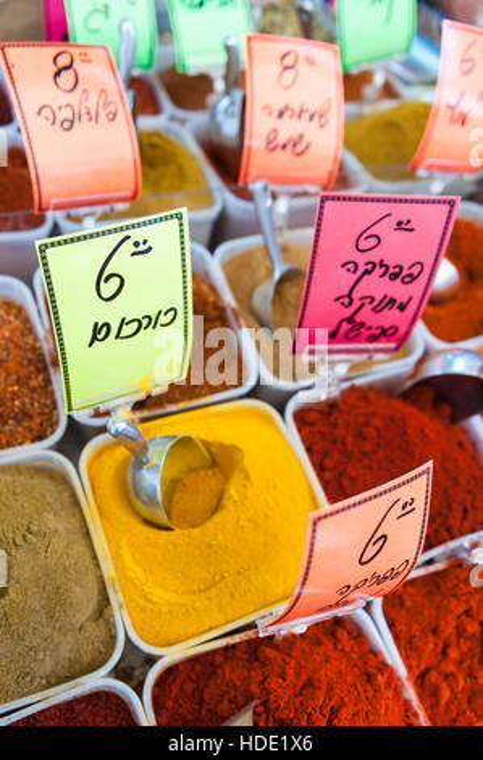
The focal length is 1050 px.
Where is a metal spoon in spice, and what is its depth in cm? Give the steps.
Location: (285, 275)
Opposite edges: (262, 180), (283, 325)
Apparent size = √((283 − 262)² + (325 − 180)²) = 147 px
Physical size ≈ 14.5 cm
Distance from the camera = focal length × physical size ÷ apparent size = 1050 × 14.5 ÷ 147 = 103.6 cm
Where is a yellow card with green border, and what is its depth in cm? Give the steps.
Location: (120, 308)
Opposite edges: (104, 408), (134, 220)
Apparent size = √((134 − 104)² + (408 − 220)²) = 190 px
Physical size ≈ 14.0 cm
Distance from the camera = focal length × physical size ÷ apparent size = 1050 × 14.0 ÷ 190 = 77.4 cm
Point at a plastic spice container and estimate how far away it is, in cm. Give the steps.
Location: (236, 639)
Opposite edges: (146, 678), (388, 655)
Apparent size = √((388 − 146)² + (678 − 655)²) = 243 px
Physical size ≈ 19.6 cm
Distance from the camera = focal length × physical size ÷ apparent size = 1050 × 19.6 ÷ 243 = 84.7 cm
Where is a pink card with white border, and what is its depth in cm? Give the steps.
Location: (372, 269)
Opposite edges: (309, 353), (419, 196)
Apparent size = √((419 − 309)² + (353 − 196)²) = 192 px
Physical size ≈ 15.9 cm
Distance from the camera = focal length × physical size ÷ apparent size = 1050 × 15.9 ÷ 192 = 87.0 cm
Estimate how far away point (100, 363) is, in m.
0.797
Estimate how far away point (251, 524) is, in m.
0.866
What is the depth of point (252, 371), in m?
0.978
